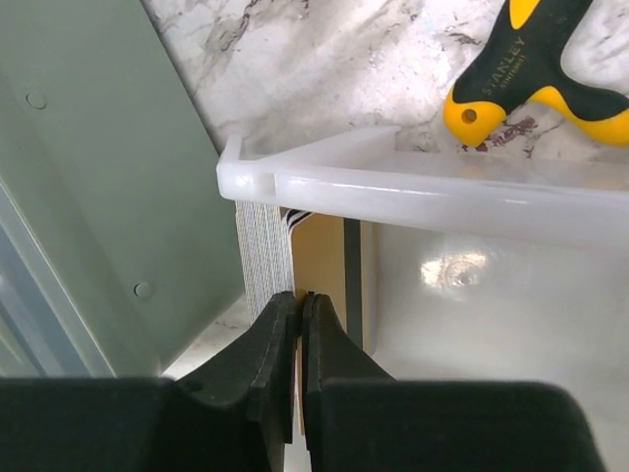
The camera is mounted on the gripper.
Query: What is the distance between the camera and the surface at column 236, row 265?
Result: About 199 millimetres from the camera.
Query: What is the distance between the camera and the surface at column 35, row 210?
Result: About 126 millimetres from the camera.
Query: What is the distance between the camera and the surface at column 267, row 313?
Result: About 124 millimetres from the camera.
Query: What is the distance between the camera and the surface at column 460, row 453?
Result: About 29 millimetres from the camera.
Query: What is the distance between the camera and the surface at column 2, row 109?
Result: About 131 millimetres from the camera.
Query: What is the distance between the camera and the surface at column 197, row 436?
Result: About 44 millimetres from the camera.
Query: How far back from the lens is the surface at column 278, row 251?
Result: It's about 135 millimetres away.
Query: Kindly provide the distance between the surface at column 197, row 436 and the surface at column 267, row 313.
Result: roughly 80 millimetres
